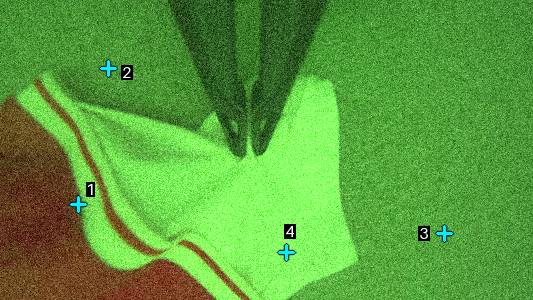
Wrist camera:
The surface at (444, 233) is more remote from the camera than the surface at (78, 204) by 2.1 in.
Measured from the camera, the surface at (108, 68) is 3.6 in away.
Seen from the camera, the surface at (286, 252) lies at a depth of 4.5 in.
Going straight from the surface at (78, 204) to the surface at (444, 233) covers 7.3 in.
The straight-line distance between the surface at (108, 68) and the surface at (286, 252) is 4.5 in.
